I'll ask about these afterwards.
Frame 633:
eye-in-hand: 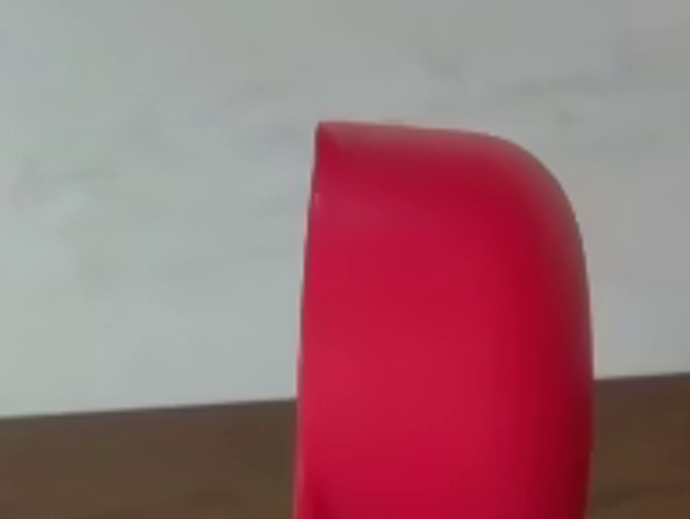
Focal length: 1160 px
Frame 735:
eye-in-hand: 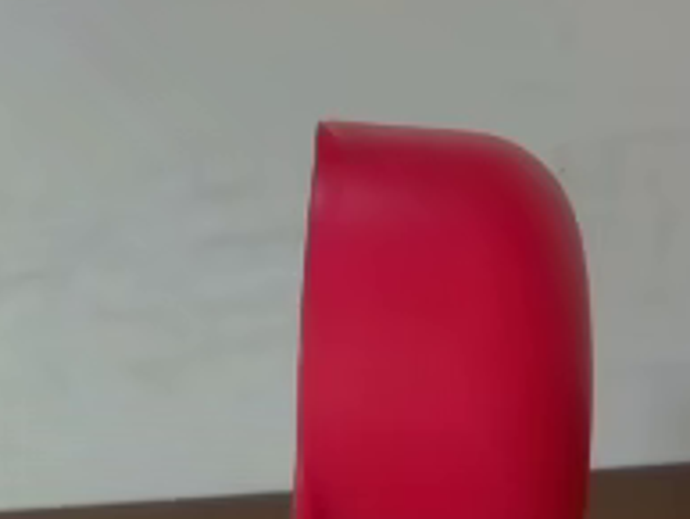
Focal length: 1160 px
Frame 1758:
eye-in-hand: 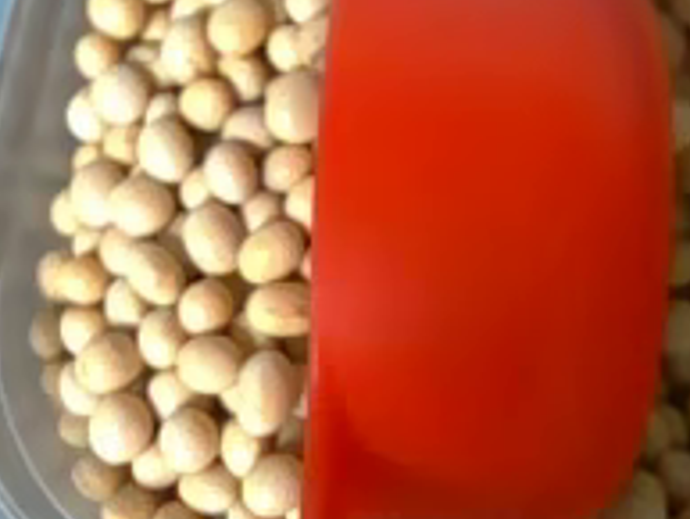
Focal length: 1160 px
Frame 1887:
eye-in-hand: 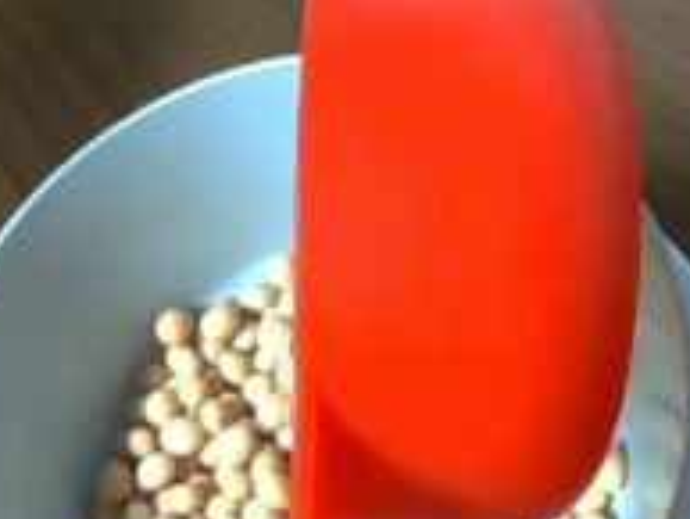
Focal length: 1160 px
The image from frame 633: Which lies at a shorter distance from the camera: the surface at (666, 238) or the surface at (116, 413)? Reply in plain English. The surface at (666, 238) is closer to the camera.
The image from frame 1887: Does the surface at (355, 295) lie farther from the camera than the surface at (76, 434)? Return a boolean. false
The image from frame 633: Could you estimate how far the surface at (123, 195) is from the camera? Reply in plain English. 53.9 cm or so.
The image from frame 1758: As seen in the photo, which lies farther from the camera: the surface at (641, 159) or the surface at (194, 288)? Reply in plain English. I think the surface at (194, 288).
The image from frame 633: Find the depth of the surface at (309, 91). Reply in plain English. Roughly 48.2 cm.
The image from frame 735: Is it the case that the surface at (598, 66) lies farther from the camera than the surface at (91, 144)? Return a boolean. false
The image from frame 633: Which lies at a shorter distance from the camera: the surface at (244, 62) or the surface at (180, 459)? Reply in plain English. The surface at (244, 62) sits closer.
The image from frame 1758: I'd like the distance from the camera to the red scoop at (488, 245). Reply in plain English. It's about 9.7 cm away.
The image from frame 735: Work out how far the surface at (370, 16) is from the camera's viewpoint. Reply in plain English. 44.0 cm or so.
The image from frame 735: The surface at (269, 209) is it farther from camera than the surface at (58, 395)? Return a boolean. false
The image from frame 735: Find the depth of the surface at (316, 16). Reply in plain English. Roughly 44.5 cm.
